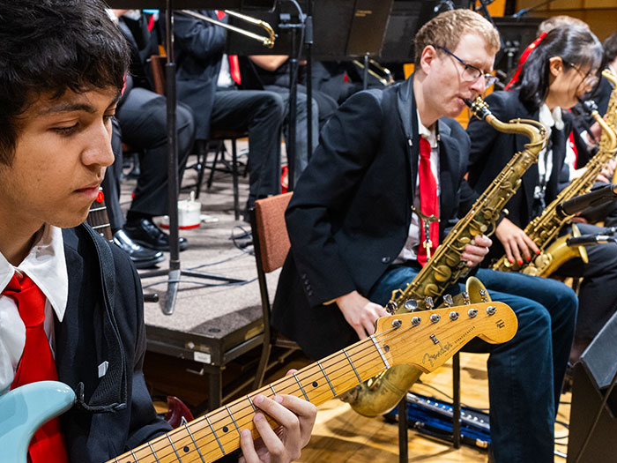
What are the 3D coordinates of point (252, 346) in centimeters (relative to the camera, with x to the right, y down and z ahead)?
(-21, 42, 312)

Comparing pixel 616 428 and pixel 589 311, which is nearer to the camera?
pixel 616 428

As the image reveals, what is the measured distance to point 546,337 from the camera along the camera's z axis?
8.08 feet

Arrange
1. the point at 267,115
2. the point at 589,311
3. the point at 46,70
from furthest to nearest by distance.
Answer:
the point at 267,115 > the point at 589,311 > the point at 46,70

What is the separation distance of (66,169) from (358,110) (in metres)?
1.54

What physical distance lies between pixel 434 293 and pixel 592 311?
1343 mm

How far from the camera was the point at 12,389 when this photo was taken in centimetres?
117

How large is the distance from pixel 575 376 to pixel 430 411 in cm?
64

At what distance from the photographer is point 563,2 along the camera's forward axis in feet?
38.5

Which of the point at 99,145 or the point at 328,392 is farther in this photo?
the point at 328,392

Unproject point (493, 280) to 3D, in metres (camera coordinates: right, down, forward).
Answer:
(0.57, 0.15, 2.79)

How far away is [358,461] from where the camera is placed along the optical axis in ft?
9.35

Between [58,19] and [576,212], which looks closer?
[58,19]

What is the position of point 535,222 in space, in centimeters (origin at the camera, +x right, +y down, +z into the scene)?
(84, -3, 338)

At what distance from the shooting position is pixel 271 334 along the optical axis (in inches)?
108

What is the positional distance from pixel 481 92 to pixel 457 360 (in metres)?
0.83

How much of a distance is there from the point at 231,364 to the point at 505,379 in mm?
1275

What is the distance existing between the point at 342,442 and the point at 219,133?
7.35 feet

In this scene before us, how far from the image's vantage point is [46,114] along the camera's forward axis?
1.03 meters

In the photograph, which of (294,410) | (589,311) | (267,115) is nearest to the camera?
(294,410)

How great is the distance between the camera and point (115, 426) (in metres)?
1.29

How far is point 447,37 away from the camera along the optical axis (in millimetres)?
2628

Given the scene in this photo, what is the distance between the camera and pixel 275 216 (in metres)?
2.67
